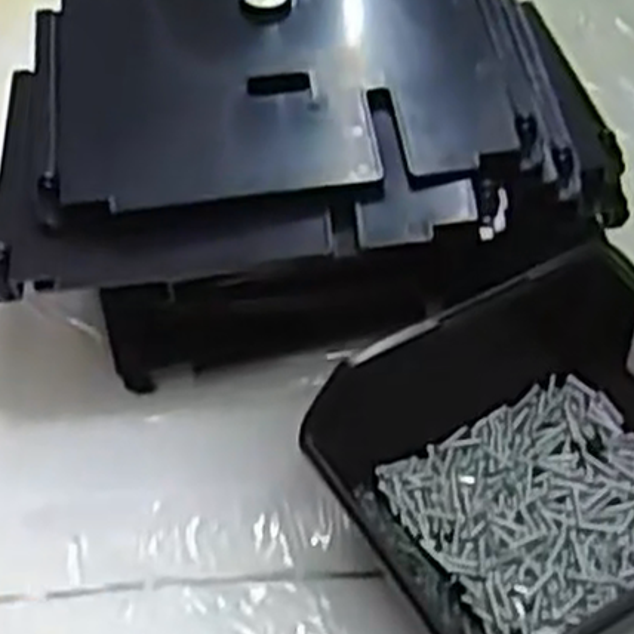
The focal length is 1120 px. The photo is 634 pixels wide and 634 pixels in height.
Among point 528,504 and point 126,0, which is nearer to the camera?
point 528,504

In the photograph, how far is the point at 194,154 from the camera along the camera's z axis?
0.40 meters

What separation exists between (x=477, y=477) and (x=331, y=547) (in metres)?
0.06

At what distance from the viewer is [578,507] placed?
0.40m

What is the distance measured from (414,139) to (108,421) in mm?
161

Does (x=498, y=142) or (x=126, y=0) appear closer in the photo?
(x=498, y=142)

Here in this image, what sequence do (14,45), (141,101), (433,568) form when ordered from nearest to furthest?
(433,568)
(141,101)
(14,45)

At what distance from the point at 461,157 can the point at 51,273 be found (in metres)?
0.15

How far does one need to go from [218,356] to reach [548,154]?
15.0 centimetres

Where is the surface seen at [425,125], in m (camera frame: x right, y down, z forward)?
(0.039, -0.069, 0.400)

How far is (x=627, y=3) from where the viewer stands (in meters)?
0.62

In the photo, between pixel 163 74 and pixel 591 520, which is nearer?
pixel 591 520

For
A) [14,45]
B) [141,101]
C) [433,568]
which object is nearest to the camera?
[433,568]

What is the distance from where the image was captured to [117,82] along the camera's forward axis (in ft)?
1.43

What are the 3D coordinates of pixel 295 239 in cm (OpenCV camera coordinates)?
(-0.8, -2.8, 40.7)

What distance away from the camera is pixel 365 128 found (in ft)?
1.35

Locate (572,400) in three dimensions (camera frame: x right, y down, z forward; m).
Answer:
(0.098, 0.032, 0.425)

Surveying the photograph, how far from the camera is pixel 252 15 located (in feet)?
1.46

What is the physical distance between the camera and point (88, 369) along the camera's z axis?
46.3cm

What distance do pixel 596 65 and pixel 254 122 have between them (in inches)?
9.64

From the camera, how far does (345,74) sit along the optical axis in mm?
422

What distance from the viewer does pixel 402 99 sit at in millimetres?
411

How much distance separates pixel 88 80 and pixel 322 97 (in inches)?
3.78
